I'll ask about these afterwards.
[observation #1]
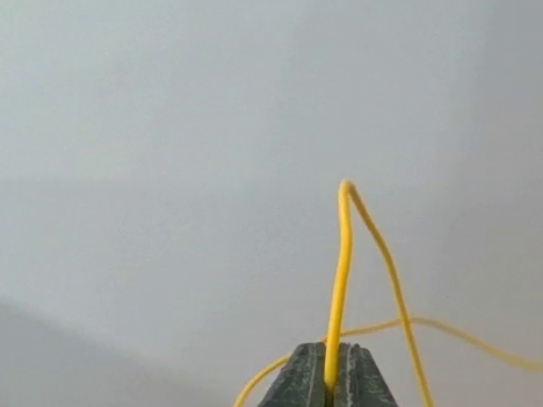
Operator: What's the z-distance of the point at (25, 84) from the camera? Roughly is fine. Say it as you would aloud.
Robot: Thirty inches
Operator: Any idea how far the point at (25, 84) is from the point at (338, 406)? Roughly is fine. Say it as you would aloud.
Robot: Twenty-eight inches
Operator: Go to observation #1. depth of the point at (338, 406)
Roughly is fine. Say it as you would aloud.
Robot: Four inches
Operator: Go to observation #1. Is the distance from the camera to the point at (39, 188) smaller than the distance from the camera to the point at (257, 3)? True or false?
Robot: False
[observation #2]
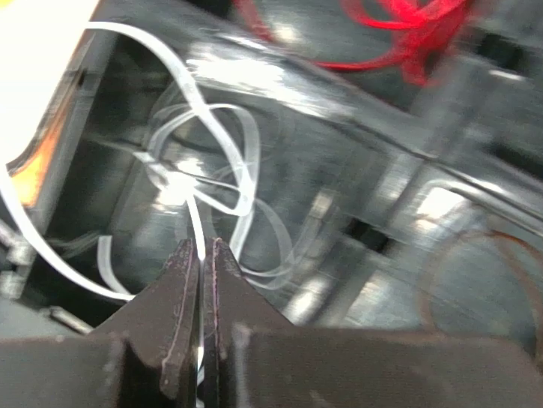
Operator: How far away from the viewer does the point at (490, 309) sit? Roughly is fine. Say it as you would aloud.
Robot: Nine inches
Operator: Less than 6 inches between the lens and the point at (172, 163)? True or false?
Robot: False
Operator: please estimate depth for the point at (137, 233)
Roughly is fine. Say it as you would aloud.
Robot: Eleven inches
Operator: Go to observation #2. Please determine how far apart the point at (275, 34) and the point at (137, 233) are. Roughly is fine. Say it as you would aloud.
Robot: Five inches
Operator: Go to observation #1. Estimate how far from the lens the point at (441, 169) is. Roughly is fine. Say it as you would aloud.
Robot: Twenty-six inches
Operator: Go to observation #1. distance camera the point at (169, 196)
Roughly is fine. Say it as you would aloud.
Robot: Thirty inches
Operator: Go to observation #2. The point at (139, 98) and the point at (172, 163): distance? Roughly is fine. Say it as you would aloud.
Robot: Two inches
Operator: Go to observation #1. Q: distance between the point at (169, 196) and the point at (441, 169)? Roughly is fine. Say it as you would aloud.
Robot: Eleven inches
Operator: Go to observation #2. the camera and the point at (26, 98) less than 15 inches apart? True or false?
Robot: True
